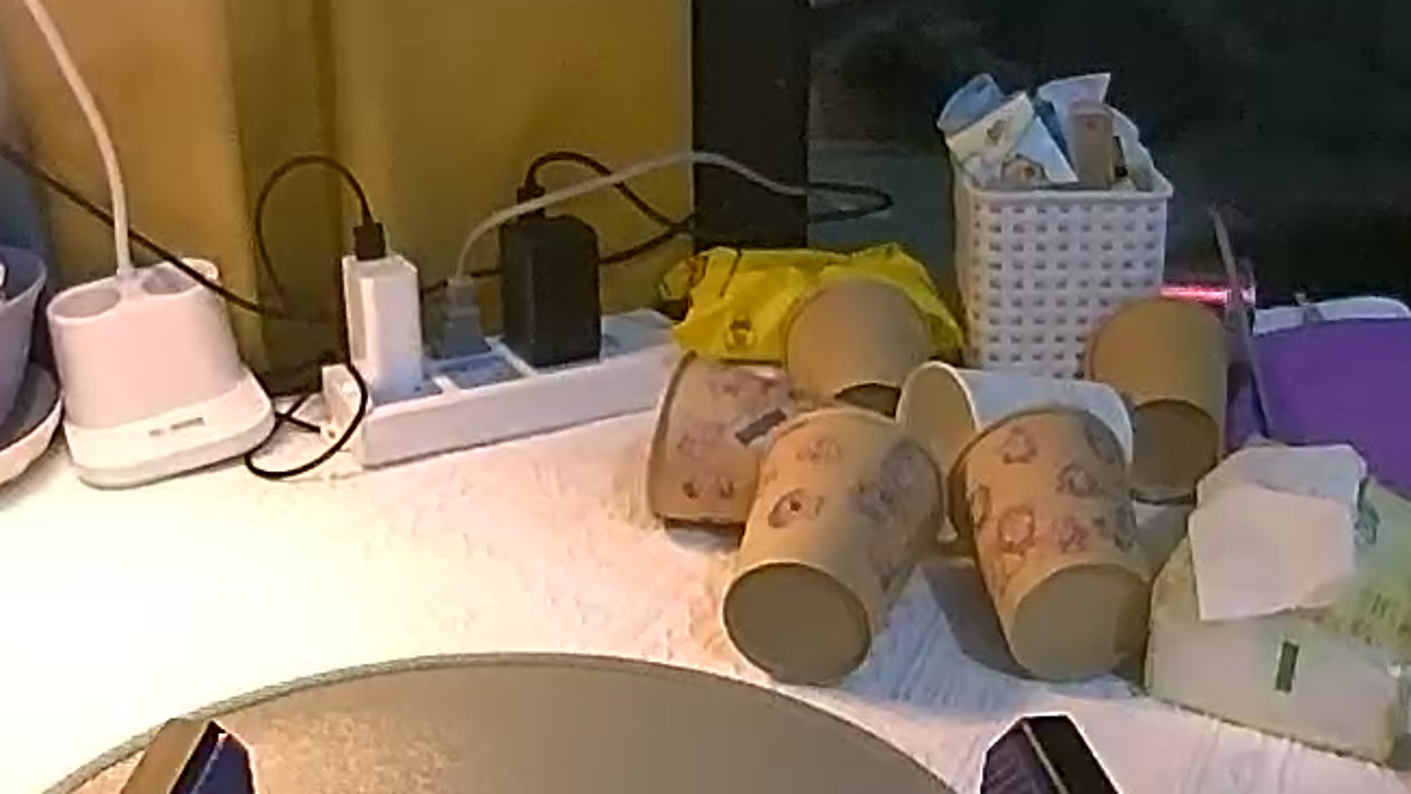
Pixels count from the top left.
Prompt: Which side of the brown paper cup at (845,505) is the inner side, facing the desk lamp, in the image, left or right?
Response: left

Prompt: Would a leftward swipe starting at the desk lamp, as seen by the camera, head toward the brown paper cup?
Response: no

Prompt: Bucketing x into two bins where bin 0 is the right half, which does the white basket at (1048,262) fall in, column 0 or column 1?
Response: column 0

